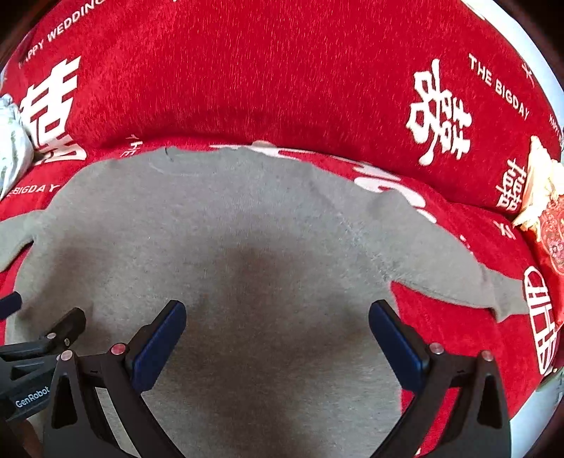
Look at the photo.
closer to camera (the surface at (361,282) vs the surface at (374,233)) = surface at (361,282)
range the surface at (191,88) to the surface at (279,142) (inches) = 6.7
the surface at (334,112) camera distance (inches) = 10.7
nearer to lens (the surface at (194,391) / the surface at (279,142)) = surface at (194,391)
